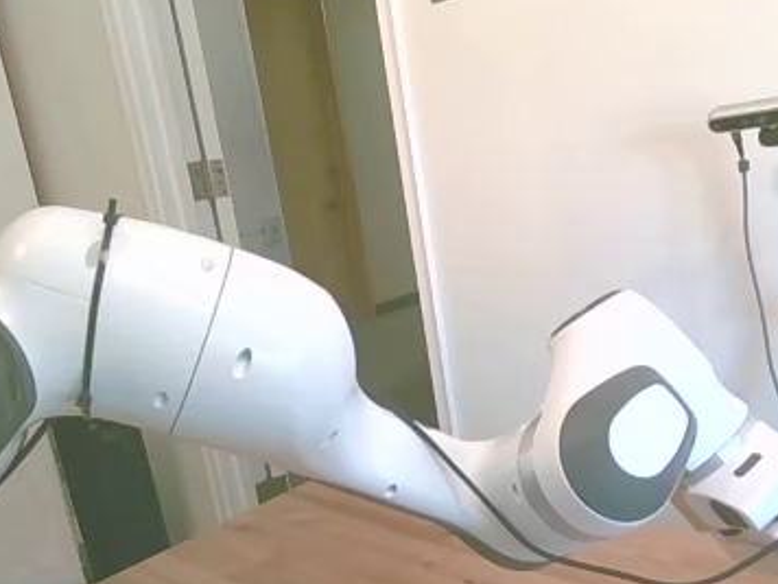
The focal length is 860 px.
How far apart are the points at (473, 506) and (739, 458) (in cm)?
18.4
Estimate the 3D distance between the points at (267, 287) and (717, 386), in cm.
31.9
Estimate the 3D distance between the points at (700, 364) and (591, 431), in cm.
12.1
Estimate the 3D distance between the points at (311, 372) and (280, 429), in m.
0.035
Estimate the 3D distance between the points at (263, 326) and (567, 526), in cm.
23.0
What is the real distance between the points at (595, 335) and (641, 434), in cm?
8.1
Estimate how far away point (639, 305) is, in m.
0.593
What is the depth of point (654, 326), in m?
0.586
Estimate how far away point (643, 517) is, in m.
0.525
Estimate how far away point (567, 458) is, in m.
0.515
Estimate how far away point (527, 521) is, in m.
0.562
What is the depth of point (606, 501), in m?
0.512
